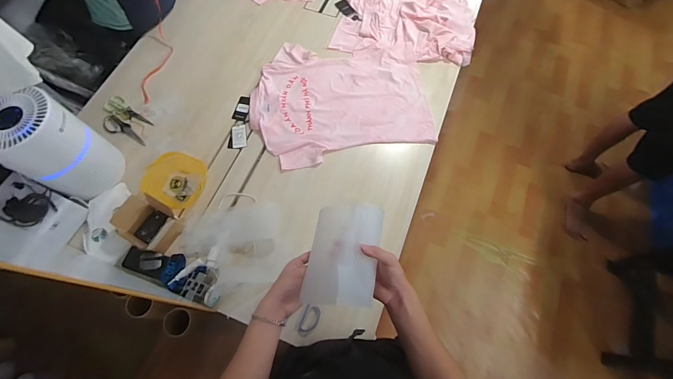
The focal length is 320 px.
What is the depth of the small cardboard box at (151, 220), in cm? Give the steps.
Opposite edges: (118, 207), (170, 246)
Real size ≈ 17.6 cm
Size in pixels = √((170 − 118)² + (246 − 207)²) = 65 px
Depth = focal length × real size / size in pixels = 320 × 17.6 / 65 = 86.6 cm
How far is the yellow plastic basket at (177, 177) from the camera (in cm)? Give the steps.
Opposite edges: (147, 166), (199, 195)
Real size ≈ 17.5 cm
Size in pixels = √((199 − 147)² + (195 − 166)²) = 60 px
Depth = focal length × real size / size in pixels = 320 × 17.5 / 60 = 93.3 cm
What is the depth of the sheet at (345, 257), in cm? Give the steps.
Opposite edges: (348, 204), (335, 304)
Real size ≈ 19.0 cm
Size in pixels = √((348 − 335)² + (304 − 204)²) = 101 px
Depth = focal length × real size / size in pixels = 320 × 19.0 / 101 = 60.2 cm
